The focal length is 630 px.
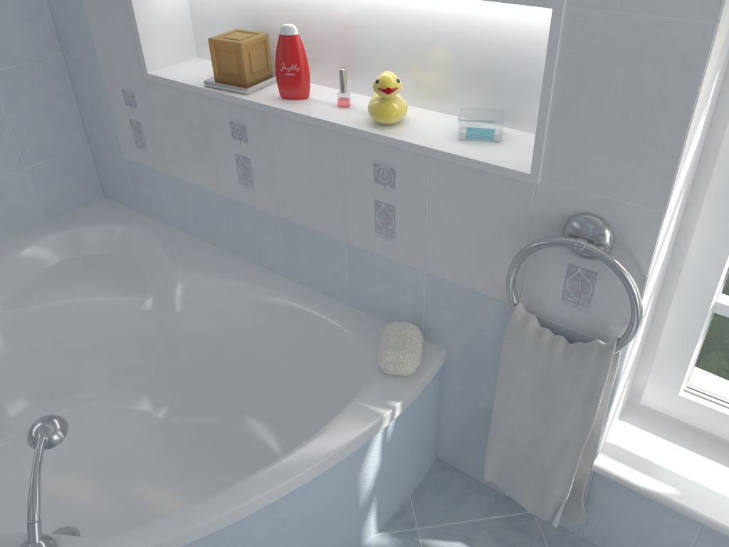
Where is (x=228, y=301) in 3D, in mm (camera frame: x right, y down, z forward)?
(-427, 88, 1976)

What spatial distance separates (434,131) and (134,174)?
1254 mm

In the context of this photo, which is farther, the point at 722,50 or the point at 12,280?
the point at 12,280

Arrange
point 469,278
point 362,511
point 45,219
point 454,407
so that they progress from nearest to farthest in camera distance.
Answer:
point 469,278 → point 362,511 → point 454,407 → point 45,219

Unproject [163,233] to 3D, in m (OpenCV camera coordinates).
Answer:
(-0.71, -0.14, 2.23)

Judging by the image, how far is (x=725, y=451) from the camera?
5.01 feet

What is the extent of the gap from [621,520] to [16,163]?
2.16m

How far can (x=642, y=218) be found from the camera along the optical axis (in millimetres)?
1187

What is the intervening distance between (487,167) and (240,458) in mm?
1183

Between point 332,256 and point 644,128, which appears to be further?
point 332,256

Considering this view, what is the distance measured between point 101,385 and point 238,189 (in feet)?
2.75

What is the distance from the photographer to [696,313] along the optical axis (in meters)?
1.41

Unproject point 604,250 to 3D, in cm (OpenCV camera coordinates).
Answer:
(47, -4, 123)

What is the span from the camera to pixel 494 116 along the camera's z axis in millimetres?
1404

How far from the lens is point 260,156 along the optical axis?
178 cm

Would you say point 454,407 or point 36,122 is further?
point 36,122

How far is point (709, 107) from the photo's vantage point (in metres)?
1.16

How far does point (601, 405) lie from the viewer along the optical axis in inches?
56.3

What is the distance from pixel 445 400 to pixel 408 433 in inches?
7.0

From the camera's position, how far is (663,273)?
1403mm

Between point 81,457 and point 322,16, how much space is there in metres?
1.49

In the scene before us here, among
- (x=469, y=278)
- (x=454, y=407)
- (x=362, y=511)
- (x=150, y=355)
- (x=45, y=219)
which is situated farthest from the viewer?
(x=45, y=219)

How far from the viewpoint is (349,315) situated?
71.5 inches
